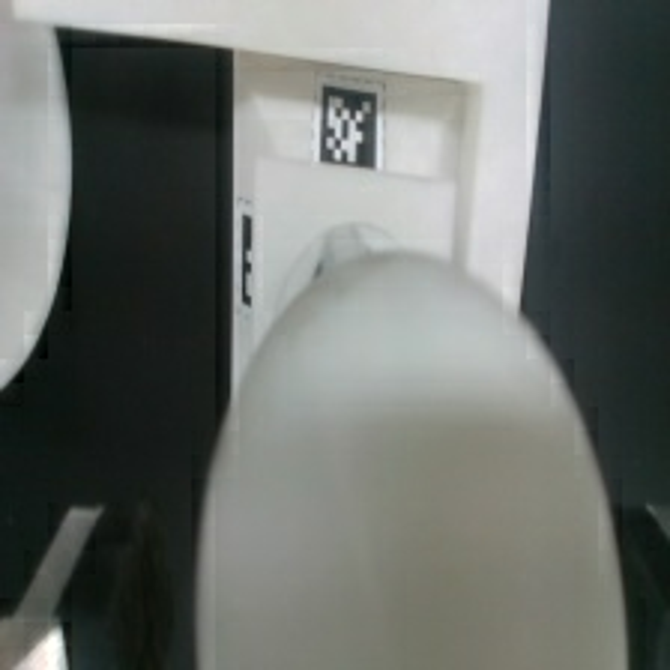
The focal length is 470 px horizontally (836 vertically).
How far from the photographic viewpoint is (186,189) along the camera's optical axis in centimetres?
19.3

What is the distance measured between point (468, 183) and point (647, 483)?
0.124 metres

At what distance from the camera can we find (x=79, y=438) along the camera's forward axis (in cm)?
20.7

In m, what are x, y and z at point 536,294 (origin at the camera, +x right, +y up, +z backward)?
(0.085, 0.008, -0.203)

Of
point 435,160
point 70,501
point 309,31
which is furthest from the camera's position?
point 70,501

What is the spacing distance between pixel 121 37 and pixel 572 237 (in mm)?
189

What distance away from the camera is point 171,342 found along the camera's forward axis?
203 mm

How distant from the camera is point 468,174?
0.175 meters

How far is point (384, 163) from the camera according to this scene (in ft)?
0.597

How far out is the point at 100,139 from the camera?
190 millimetres

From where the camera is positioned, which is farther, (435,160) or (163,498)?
(163,498)

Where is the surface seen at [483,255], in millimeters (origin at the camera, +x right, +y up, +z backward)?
(53, 15, -175)

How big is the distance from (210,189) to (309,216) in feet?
0.243

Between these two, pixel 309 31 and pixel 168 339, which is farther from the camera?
pixel 168 339

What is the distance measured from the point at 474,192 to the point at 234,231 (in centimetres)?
9.5

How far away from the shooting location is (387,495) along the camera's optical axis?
0.062 meters

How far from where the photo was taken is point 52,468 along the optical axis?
209 millimetres

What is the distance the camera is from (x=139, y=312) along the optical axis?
200mm

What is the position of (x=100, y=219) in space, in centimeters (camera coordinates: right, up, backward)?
(-9.8, 2.5, -19.4)

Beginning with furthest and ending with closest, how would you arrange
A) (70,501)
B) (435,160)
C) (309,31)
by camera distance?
(70,501) > (435,160) > (309,31)

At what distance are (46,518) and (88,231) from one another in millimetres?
78

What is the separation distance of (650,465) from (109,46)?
25.3cm
